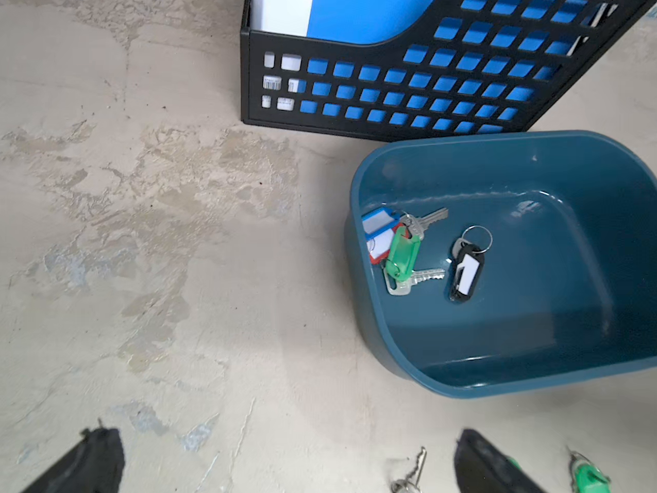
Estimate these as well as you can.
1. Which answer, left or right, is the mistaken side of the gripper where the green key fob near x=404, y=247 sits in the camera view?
Left
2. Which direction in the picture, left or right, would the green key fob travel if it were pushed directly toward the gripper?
Left
